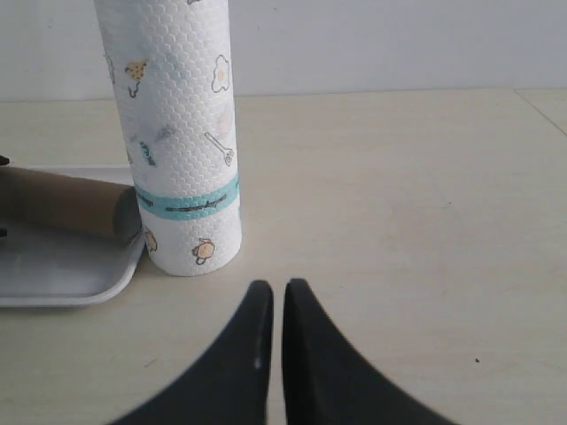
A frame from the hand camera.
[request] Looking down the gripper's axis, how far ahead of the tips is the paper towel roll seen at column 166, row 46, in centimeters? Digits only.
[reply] 18
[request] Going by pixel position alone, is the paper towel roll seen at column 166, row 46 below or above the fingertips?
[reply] Above
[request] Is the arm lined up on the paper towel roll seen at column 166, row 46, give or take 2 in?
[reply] No
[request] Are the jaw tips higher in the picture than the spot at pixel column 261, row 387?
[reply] Yes
